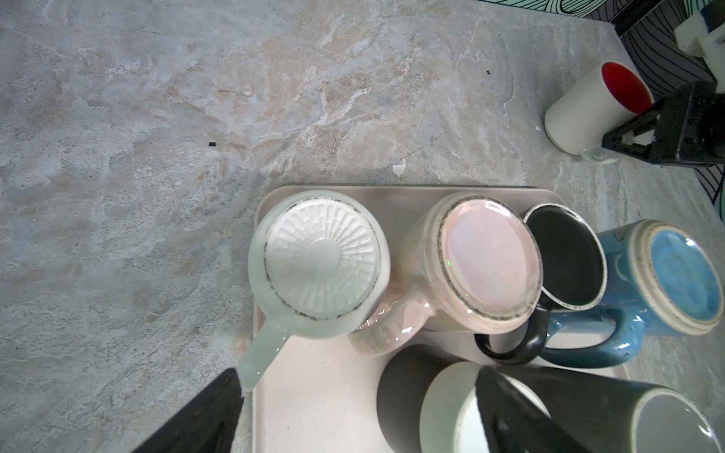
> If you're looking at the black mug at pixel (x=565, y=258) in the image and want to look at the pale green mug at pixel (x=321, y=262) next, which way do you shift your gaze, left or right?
Left.
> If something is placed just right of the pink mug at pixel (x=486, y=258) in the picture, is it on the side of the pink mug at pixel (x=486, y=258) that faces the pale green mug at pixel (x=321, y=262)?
No.
